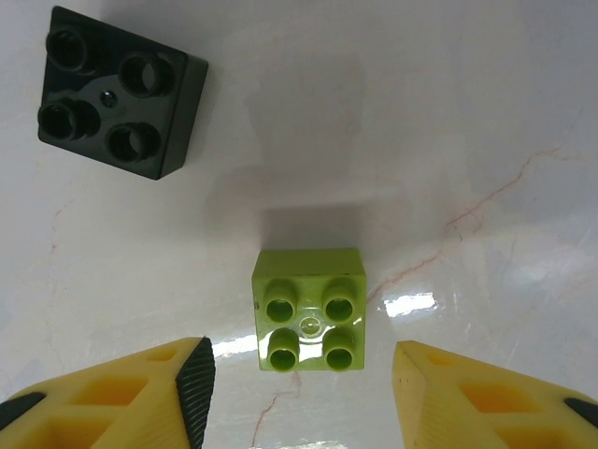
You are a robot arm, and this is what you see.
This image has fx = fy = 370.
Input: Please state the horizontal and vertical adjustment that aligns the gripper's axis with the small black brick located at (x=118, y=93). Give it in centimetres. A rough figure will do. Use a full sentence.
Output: Pointing the fingers straight at the small black brick located at (x=118, y=93) calls for a shift of 4 cm to the left and 6 cm up.
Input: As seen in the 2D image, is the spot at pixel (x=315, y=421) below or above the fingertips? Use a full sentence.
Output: In the 2D image, the spot at pixel (x=315, y=421) is below the fingertips.
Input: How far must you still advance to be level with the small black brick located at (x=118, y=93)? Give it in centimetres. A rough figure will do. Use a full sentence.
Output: In the pointing direction, the distance still to close between the jaws and the small black brick located at (x=118, y=93) is 2 cm.
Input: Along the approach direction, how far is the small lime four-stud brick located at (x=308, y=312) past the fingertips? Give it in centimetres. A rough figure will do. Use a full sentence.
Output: The along-axis distance from the fingertips to the small lime four-stud brick located at (x=308, y=312) works out to 1 cm.
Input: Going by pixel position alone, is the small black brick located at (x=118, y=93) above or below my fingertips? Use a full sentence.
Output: The small black brick located at (x=118, y=93) appears above the fingertips in the image.
